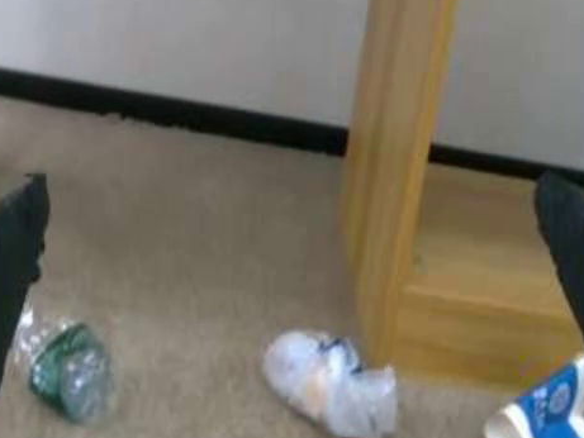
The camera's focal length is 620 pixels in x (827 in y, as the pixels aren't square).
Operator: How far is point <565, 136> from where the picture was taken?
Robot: Estimated at 1.32 m.
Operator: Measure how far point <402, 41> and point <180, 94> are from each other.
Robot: ~0.64 m
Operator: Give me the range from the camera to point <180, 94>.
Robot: Point <180, 94> sits about 1.26 m away.
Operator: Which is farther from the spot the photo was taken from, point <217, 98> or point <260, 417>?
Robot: I'd go with point <217, 98>.
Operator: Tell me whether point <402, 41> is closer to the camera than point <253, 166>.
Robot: yes
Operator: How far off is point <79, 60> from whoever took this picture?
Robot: About 1.24 m.
